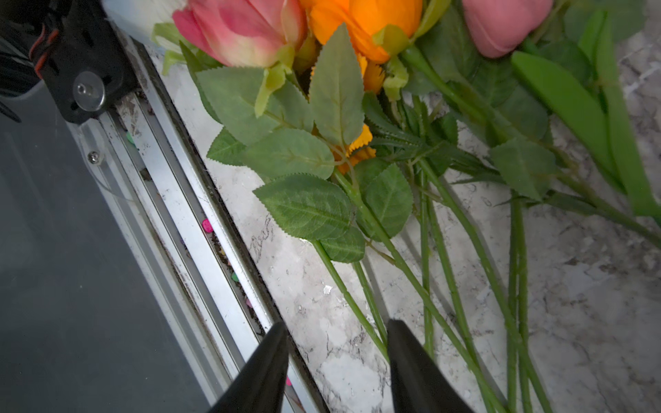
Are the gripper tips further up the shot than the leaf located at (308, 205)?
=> no
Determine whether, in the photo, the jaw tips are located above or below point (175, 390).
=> above
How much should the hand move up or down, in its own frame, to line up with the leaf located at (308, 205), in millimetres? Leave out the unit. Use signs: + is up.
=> 23
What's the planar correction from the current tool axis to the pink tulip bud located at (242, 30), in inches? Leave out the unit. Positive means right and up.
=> [-1.7, 4.2]
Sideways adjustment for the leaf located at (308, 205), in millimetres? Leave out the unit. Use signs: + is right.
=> -16
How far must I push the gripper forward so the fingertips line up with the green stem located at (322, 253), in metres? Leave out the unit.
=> 0.068
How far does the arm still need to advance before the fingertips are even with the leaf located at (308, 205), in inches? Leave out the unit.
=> 2.6
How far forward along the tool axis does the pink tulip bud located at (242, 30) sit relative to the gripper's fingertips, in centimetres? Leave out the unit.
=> 6.4
